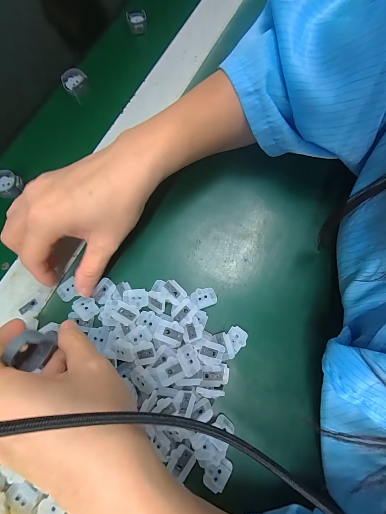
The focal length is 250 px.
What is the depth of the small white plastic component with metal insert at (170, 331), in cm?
19.9
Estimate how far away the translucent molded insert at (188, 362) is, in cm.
19.3
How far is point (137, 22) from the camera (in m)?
0.323
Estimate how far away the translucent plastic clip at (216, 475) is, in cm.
18.6
